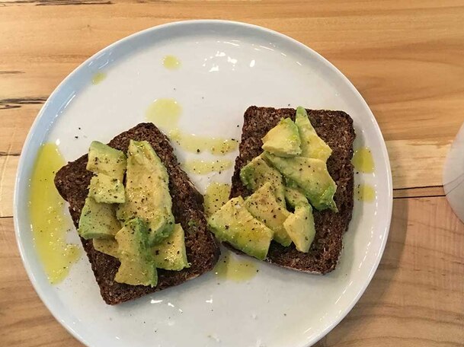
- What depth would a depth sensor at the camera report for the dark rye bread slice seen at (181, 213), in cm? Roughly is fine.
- 41 cm
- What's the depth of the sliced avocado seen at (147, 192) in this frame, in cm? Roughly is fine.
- 40 cm
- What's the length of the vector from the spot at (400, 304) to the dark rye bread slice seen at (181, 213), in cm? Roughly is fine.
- 14 cm
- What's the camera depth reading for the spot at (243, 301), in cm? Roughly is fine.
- 41 cm
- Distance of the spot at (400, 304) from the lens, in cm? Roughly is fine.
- 42 cm
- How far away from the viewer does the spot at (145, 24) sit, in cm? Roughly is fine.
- 45 cm
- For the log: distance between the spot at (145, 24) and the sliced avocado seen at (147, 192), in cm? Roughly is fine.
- 12 cm
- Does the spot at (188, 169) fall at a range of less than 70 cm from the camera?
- Yes
